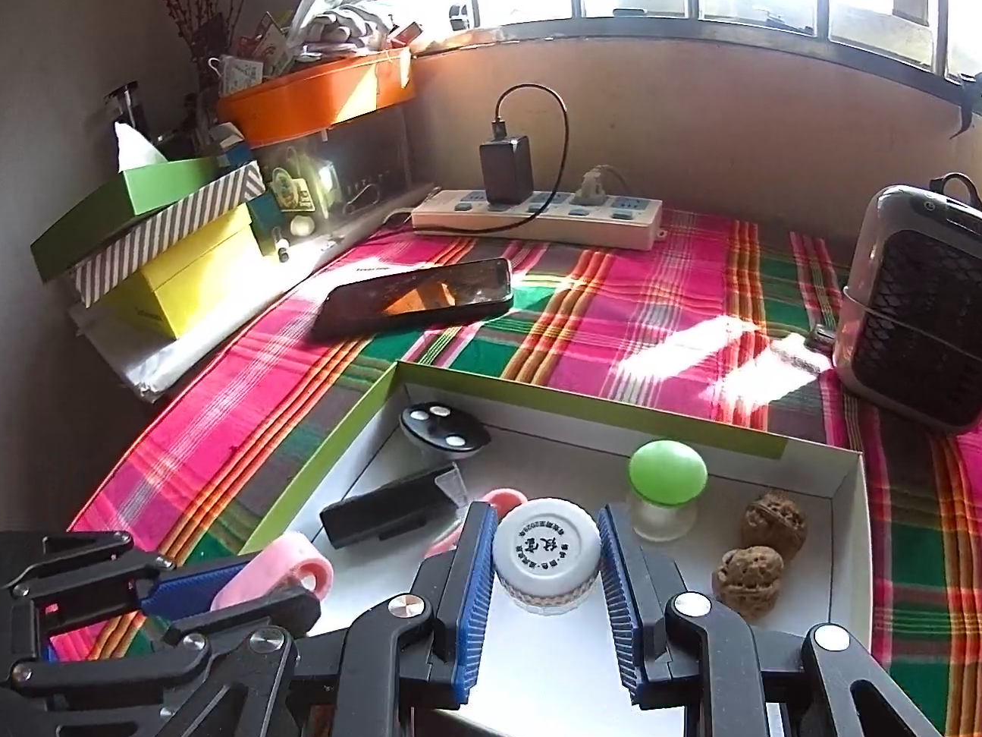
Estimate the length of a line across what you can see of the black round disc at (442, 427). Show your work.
Real size ≈ 4.7 cm
Opposite edges: (400, 417), (490, 440)
Apparent size = √((490 − 400)² + (440 − 417)²) = 93 px
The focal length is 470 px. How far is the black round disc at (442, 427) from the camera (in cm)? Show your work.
Distance = focal length × real size ÷ apparent size = 470 × 4.7 ÷ 93 = 23.8 cm
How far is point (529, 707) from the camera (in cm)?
14.7
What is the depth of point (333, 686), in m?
0.06
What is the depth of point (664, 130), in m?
0.45
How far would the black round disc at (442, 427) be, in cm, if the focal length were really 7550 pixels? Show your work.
Distance = focal length × real size ÷ apparent size = 7550 × 4.7 ÷ 93 = 381.6 cm
